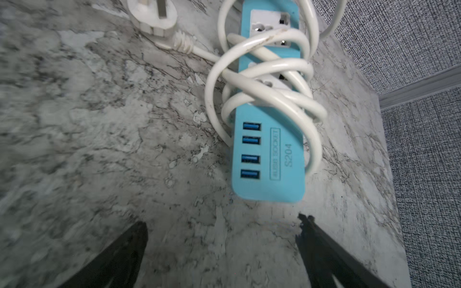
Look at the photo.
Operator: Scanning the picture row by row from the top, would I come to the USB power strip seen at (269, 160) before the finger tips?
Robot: Yes
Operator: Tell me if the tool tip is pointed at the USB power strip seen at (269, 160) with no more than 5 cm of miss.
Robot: Yes
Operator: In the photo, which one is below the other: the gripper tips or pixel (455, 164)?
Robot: The gripper tips
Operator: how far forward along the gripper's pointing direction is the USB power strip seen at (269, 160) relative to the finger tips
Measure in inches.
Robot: About 1.1 in
